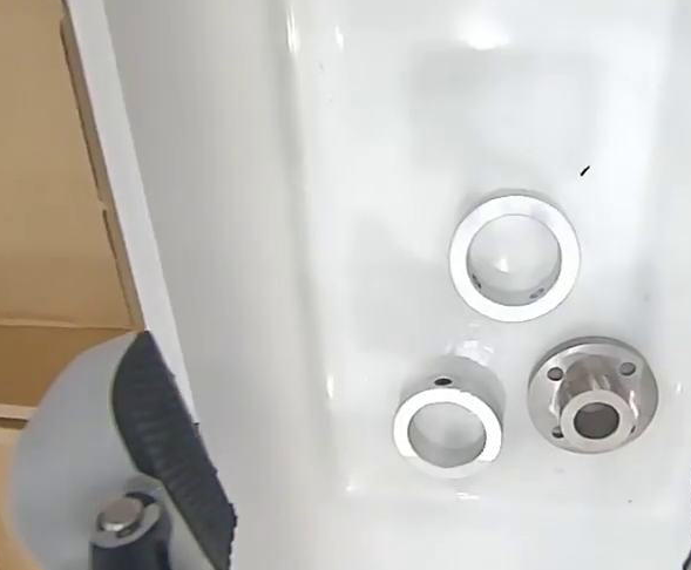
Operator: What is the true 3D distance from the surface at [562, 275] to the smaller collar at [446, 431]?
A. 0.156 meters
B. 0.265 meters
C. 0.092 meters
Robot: C.
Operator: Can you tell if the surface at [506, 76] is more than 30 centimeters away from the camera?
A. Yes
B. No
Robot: B.
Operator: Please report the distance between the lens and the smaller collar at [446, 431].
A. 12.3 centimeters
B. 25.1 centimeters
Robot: B.
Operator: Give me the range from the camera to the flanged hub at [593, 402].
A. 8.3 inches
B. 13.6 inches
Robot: A.
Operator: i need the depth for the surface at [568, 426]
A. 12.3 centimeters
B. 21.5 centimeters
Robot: B.
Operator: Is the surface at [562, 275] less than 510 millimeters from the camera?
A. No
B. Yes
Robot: B.
